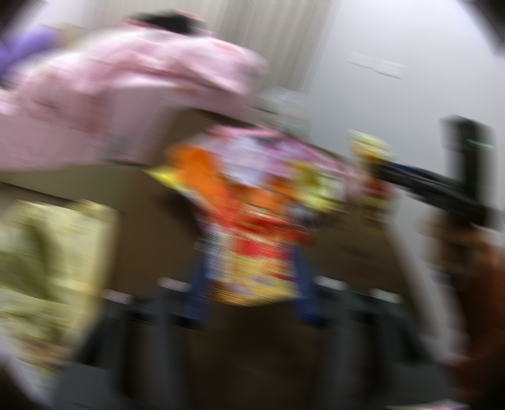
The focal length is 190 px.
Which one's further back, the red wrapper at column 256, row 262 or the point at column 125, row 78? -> The point at column 125, row 78.
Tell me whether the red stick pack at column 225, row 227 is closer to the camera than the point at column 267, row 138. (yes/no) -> Yes.
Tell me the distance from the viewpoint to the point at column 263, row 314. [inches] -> 6.7 inches.
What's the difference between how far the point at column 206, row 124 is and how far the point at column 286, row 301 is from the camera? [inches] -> 8.1 inches.
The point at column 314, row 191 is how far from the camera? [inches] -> 11.2 inches.
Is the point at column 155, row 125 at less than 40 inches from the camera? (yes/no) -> Yes.
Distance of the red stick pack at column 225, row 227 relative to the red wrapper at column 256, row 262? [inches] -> 1.1 inches.
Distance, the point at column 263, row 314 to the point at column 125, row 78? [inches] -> 24.2 inches.
